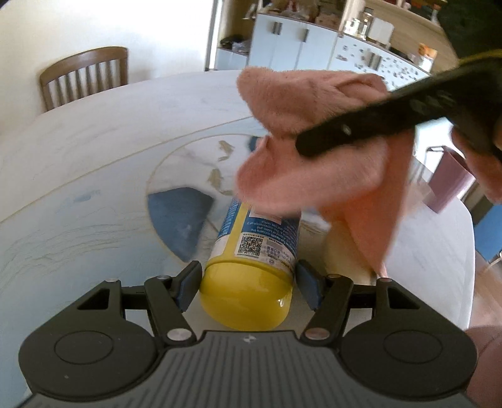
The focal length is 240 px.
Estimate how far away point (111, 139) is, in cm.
30.7
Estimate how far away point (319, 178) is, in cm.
12.5
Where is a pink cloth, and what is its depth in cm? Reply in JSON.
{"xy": [358, 185], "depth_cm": 11.4}
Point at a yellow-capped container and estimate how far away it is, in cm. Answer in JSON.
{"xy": [246, 287], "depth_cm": 11.9}
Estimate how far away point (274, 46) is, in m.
2.001
